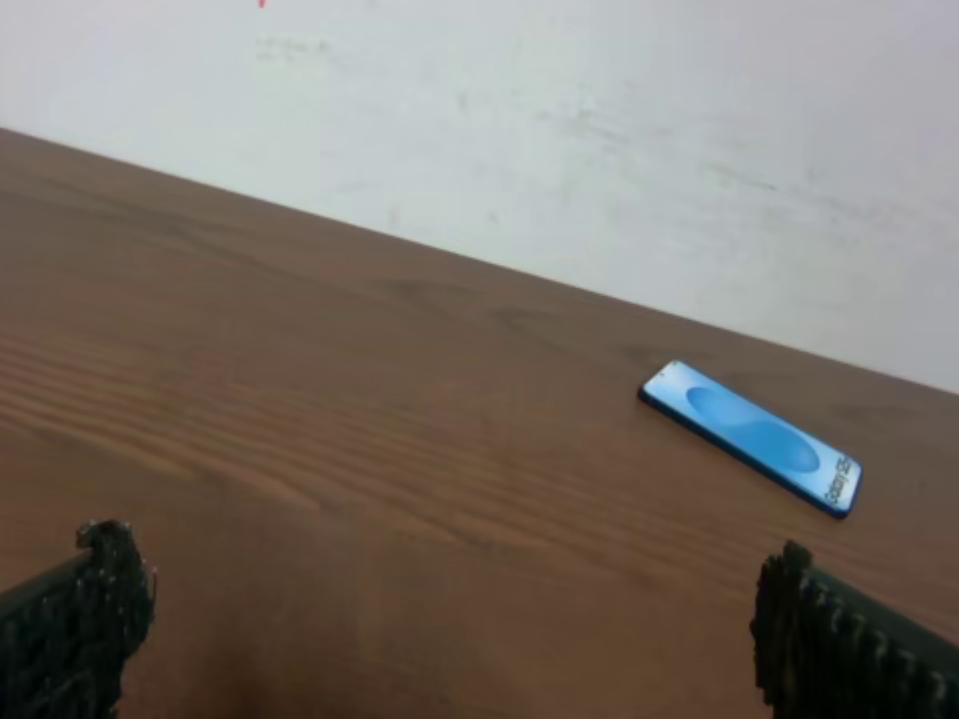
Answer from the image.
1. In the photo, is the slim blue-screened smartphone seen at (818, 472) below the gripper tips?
No.
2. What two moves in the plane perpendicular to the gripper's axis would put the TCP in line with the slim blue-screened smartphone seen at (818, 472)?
9.9 inches right, 7.6 inches down.
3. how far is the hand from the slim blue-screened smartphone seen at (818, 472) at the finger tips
Approx. 17.1 inches.
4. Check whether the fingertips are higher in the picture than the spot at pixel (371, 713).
Yes.
